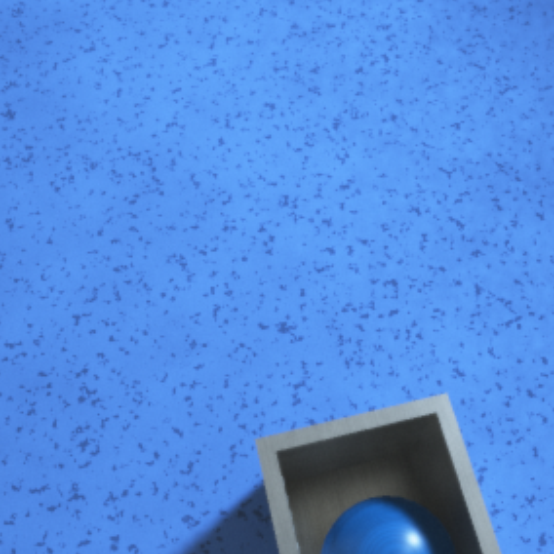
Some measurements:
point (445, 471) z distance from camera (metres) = 0.16
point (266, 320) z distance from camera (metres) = 0.23
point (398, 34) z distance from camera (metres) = 0.31
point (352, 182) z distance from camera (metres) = 0.27
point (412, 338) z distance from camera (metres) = 0.23
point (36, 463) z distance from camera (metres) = 0.21
